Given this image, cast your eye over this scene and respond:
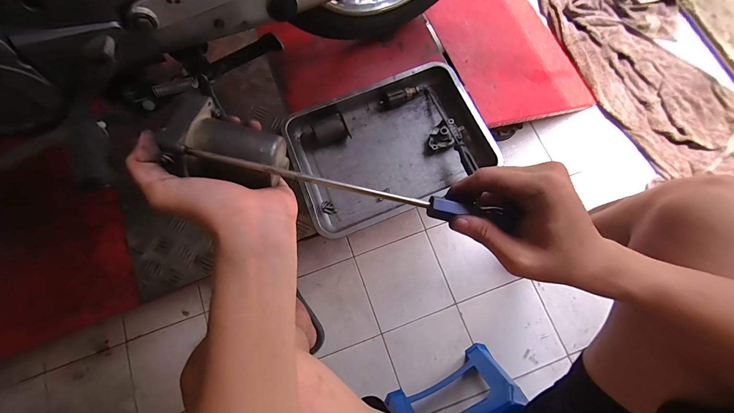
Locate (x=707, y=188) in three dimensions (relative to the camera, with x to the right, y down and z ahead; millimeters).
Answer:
(339, -18, 309)

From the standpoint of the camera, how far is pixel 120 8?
365mm

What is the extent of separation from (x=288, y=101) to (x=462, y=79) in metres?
0.41

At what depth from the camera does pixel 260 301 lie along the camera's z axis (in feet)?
0.71

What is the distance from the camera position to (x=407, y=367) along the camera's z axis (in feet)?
2.42

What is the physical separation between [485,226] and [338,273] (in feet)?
1.99

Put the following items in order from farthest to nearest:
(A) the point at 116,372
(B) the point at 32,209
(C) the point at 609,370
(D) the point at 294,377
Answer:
(A) the point at 116,372 > (B) the point at 32,209 > (C) the point at 609,370 > (D) the point at 294,377

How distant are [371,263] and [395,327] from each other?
166 mm

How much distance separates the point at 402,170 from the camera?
656 millimetres

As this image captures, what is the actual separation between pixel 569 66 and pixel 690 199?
744 mm

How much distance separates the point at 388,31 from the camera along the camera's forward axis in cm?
73.6

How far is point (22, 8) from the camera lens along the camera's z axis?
319 mm

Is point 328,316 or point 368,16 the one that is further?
point 328,316

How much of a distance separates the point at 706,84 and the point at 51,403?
1.90m

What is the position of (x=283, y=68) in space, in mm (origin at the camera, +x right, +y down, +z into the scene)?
(-198, -326, 732)

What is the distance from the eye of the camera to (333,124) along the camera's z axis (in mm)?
638

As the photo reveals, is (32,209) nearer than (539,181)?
No

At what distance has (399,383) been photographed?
2.381ft

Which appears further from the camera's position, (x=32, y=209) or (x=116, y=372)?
(x=116, y=372)

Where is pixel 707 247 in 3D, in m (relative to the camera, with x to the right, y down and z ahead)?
(0.320, 0.038, 0.292)

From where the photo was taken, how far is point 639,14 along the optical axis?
3.027 ft

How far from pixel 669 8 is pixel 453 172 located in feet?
3.06

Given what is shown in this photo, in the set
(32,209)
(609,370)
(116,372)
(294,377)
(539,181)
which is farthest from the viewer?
(116,372)
